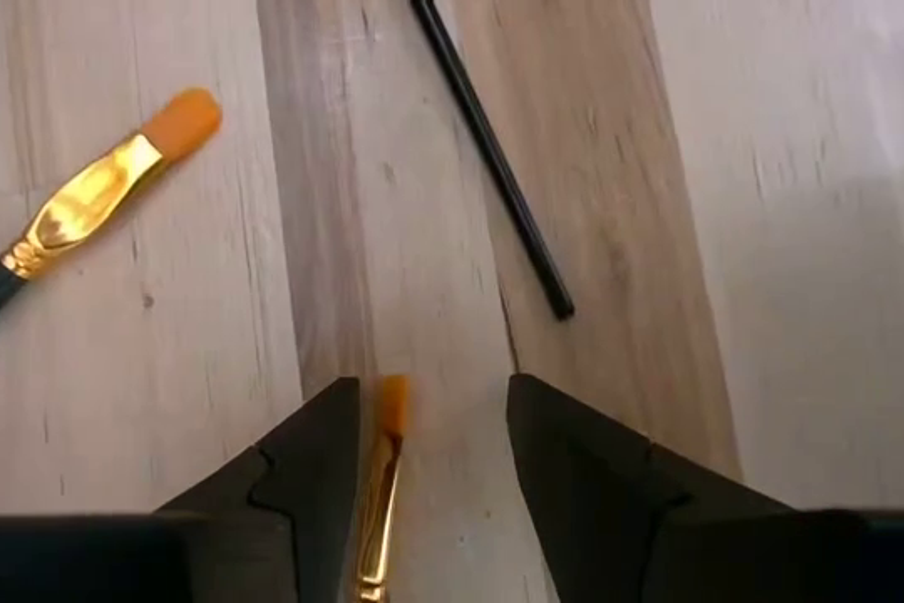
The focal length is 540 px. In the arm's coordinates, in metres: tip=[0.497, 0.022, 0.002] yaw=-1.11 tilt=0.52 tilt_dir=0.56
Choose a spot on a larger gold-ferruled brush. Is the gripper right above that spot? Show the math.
Larger gold-ferruled brush: pixel (96, 185)
Going straight down, the gripper lands at: (441, 393)
Error right in the image ≈ -0.073 m
Error up in the image ≈ 0.043 m
Image right, in the arm's axes = (cos(yaw), sin(yaw)) = (cos(-1.11), sin(-1.11)) = (0.445, -0.896)
Image up, in the arm's axes = (-sin(yaw), cos(yaw)) = (0.896, 0.445)
Move = error right × image right + error up × image up = -0.073 × (0.445, -0.896) + 0.043 × (0.896, 0.445) = (0.006, 0.085) m
Target = tip + move = (0.497, 0.022) + (0.006, 0.085) = (0.503, 0.107) m
Distance to move = √(0.006² + 0.085²) = 0.085 m
Lined up (within 0.02 m)? 0.085 ≥ 0.02, so no
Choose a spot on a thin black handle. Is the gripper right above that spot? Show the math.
Thin black handle: pixel (489, 151)
Going straight down, the gripper lands at: (441, 393)
Error right in the image ≈ 0.011 m
Error up in the image ≈ 0.052 m
Image right, in the arm's axes = (cos(yaw), sin(yaw)) = (cos(-1.11), sin(-1.11)) = (0.445, -0.896)
Image up, in the arm's axes = (-sin(yaw), cos(yaw)) = (0.896, 0.445)
Move = error right × image right + error up × image up = 0.011 × (0.445, -0.896) + 0.052 × (0.896, 0.445) = (0.051, 0.013) m
Target = tip + move = (0.497, 0.022) + (0.051, 0.013) = (0.548, 0.035) m
Distance to move = √(0.051² + 0.013²) = 0.053 m
Lined up (within 0.02 m)? 0.053 ≥ 0.02, so no
